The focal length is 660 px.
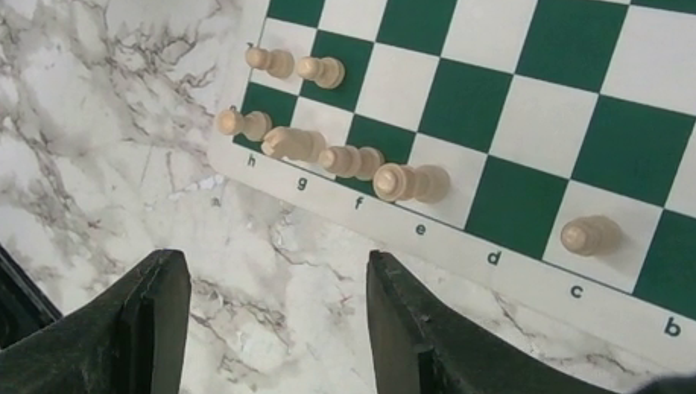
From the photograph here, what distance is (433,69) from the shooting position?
316 mm

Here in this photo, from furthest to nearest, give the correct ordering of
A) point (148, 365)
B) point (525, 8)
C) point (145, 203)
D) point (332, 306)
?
point (145, 203), point (332, 306), point (525, 8), point (148, 365)

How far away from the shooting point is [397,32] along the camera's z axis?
1.068 ft

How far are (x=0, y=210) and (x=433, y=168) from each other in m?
0.381

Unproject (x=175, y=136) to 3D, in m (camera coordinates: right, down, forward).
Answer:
(-0.109, -0.038, 0.408)

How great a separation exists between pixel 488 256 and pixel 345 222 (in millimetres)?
77

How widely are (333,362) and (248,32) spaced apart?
0.624 ft

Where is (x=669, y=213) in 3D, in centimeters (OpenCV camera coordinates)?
(12.4, 0.6, 26.4)

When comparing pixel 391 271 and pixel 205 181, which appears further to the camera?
pixel 205 181

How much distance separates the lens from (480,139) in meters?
0.304

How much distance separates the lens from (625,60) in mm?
272

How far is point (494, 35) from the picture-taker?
300mm

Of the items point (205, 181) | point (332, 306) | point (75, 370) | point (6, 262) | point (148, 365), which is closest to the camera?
point (75, 370)

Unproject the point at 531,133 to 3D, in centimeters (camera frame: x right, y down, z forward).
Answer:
(7.9, -2.8, 29.2)

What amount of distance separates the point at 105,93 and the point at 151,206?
0.092 metres

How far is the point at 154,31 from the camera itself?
419mm

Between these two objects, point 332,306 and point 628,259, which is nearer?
point 628,259

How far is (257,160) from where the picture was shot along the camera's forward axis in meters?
0.371

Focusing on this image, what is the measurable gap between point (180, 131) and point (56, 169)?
13.2 centimetres

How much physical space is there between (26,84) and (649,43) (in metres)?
0.437

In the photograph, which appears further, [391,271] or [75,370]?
[391,271]

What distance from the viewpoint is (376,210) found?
1.089ft

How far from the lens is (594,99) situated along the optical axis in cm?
27.8
